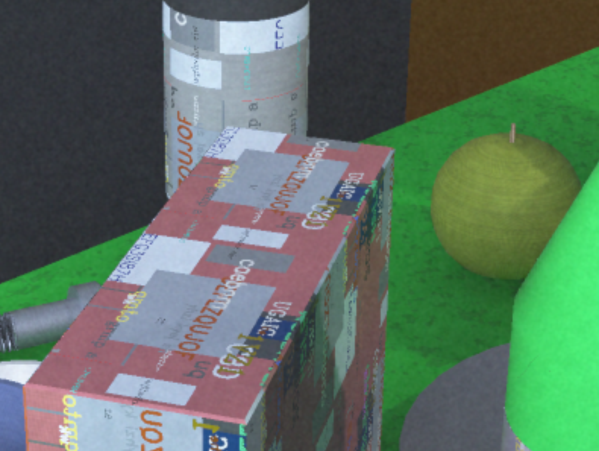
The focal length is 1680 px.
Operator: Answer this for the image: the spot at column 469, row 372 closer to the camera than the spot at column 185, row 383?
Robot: No
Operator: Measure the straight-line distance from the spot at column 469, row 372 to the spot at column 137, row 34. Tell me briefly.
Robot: 51.2 cm or so.
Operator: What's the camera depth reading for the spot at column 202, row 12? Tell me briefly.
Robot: 83.3 cm or so.
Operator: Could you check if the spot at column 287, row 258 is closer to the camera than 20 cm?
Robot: No
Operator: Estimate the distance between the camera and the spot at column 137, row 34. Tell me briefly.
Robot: About 121.6 cm.
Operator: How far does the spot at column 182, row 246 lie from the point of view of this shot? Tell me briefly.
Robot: 47.5 cm, roughly.
